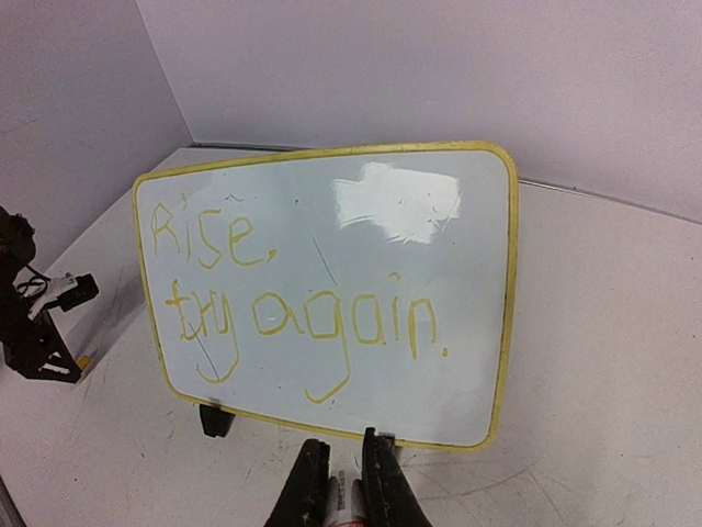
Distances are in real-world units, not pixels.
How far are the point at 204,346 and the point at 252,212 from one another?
0.420ft

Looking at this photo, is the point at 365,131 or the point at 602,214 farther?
the point at 365,131

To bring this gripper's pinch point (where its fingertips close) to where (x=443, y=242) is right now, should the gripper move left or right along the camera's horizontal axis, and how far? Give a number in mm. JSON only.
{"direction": "right", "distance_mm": 58}

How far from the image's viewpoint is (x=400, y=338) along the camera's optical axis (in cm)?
24.2

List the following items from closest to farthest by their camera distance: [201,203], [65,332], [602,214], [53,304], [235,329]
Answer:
[201,203], [235,329], [53,304], [602,214], [65,332]

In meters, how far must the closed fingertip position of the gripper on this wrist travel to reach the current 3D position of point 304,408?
0.20

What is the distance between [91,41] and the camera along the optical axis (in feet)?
1.86

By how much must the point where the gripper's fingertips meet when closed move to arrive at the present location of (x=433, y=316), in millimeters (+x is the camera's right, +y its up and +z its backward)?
(55, 18, -139)

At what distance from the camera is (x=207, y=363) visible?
0.30m

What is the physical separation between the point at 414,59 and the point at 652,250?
1.337ft

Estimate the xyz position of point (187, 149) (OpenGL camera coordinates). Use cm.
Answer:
(-35.4, 26.0, -78.1)

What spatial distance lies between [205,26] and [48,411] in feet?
2.29

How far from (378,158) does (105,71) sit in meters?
0.75

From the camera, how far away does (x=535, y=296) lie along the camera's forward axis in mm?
354

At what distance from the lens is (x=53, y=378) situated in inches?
13.68

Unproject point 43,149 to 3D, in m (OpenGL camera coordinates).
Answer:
(-0.582, 0.223, -0.551)

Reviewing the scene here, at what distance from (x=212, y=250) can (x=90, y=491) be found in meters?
0.30

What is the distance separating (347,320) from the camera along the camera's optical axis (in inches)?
9.92

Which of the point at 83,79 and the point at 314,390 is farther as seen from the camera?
the point at 83,79

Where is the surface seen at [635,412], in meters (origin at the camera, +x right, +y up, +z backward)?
(0.256, -0.129, -0.245)

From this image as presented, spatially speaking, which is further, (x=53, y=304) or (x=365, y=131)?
(x=365, y=131)

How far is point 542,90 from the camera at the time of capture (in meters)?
0.41

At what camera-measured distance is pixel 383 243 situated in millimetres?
230

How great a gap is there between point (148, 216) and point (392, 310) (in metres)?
0.21

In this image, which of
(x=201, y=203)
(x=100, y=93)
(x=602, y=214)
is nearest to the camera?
(x=201, y=203)

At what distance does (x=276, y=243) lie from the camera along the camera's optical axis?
0.824 ft

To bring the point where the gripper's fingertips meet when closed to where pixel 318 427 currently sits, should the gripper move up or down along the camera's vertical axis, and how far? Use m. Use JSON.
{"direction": "down", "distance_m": 0.078}
